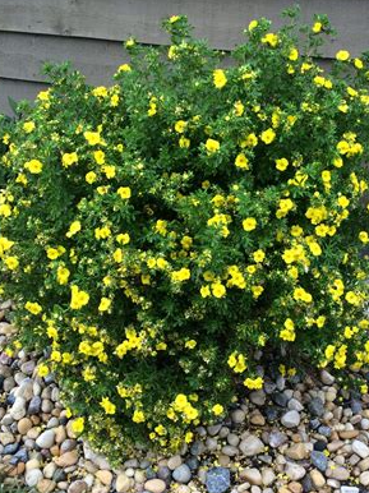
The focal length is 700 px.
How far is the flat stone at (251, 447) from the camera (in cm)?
220.1
